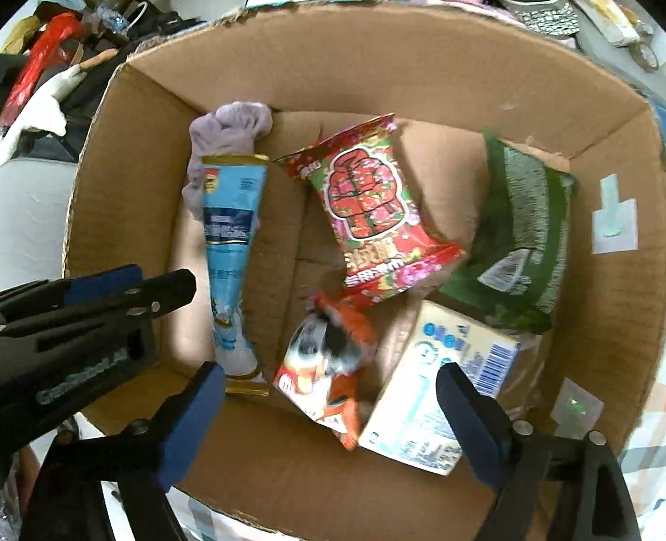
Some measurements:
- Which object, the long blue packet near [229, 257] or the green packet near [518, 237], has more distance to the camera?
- The long blue packet.
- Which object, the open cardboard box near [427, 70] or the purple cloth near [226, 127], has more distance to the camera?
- The purple cloth.
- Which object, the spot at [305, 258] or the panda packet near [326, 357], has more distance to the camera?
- The spot at [305, 258].
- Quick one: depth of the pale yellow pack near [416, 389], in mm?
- Approx. 147 millimetres.
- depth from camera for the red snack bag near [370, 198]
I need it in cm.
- Approx. 18.1 centimetres.
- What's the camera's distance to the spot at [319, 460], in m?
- Approx. 0.163 metres.
